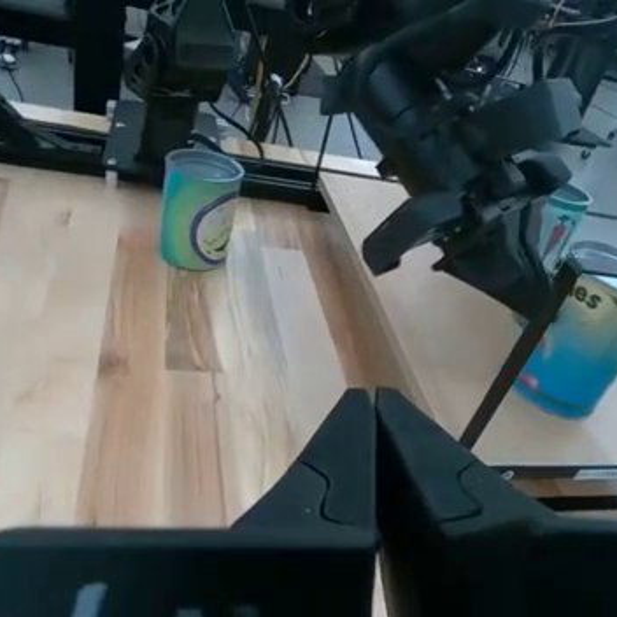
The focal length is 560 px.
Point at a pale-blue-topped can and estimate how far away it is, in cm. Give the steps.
Location: (202, 172)
Endpoints: (191, 269), (206, 151)
Span in the image = √((206 - 191)² + (269 - 151)²) = 119 px
Actual span ≈ 10.3 cm
Depth = focal length × actual span / span in the image = 560 × 10.3 / 119 = 48.5 cm
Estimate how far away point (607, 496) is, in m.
0.388
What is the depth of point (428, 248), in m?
0.544
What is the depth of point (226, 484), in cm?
32.9
